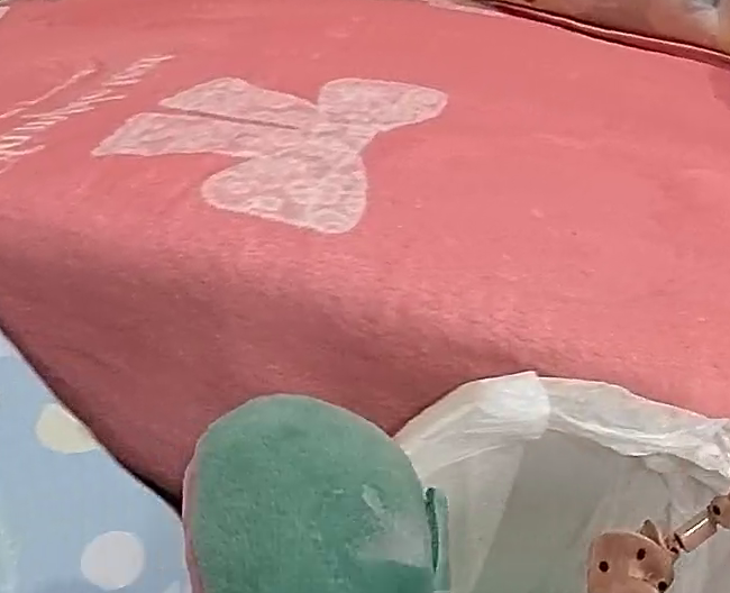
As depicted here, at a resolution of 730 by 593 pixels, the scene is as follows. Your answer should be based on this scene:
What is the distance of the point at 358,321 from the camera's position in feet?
1.271

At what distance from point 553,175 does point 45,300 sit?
0.380 m

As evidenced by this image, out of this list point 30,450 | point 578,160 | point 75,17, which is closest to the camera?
point 30,450

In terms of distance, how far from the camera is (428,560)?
0.109 metres

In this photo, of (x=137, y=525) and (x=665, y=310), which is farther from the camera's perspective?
(x=665, y=310)

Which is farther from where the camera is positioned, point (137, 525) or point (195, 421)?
point (195, 421)

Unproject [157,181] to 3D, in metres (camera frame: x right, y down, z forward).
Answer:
(-0.134, -0.079, 0.439)

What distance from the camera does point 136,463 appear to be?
19.81 inches

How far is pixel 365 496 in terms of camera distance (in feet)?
0.355

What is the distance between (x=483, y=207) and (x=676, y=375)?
0.172 m

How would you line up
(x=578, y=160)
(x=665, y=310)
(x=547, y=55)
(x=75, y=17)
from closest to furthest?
(x=665, y=310) < (x=578, y=160) < (x=547, y=55) < (x=75, y=17)

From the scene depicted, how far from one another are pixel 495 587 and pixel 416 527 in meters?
0.372

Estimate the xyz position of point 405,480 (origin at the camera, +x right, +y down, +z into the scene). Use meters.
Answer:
(0.007, 0.031, 0.116)

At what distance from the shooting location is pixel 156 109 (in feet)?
1.802

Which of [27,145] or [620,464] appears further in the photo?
[27,145]

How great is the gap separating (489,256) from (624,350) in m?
0.099

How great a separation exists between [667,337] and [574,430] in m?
0.087

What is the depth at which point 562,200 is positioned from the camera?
480 mm

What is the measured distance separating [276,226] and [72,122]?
0.789 feet

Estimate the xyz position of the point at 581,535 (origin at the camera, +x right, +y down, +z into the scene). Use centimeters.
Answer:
(13.7, 14.3, 39.6)

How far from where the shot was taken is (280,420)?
114 mm

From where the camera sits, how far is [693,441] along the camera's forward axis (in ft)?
1.073

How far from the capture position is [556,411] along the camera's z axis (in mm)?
346
